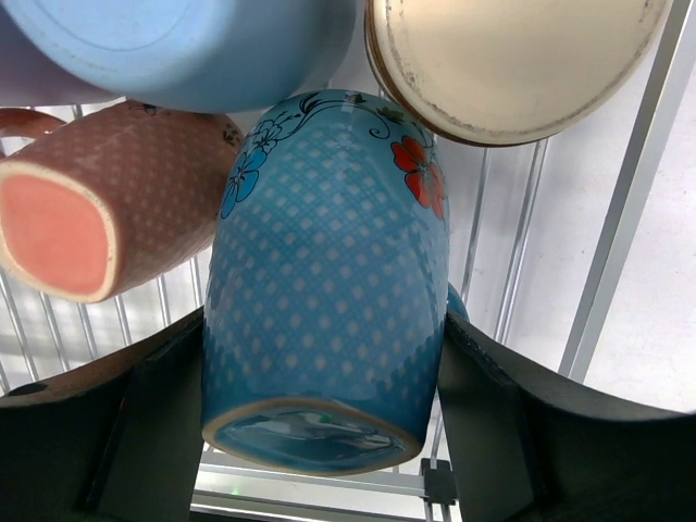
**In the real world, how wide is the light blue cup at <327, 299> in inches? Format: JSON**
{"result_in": 2.6}

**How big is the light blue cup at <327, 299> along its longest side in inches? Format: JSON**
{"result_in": 4.5}

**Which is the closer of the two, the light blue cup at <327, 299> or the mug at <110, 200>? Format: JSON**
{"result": "light blue cup"}

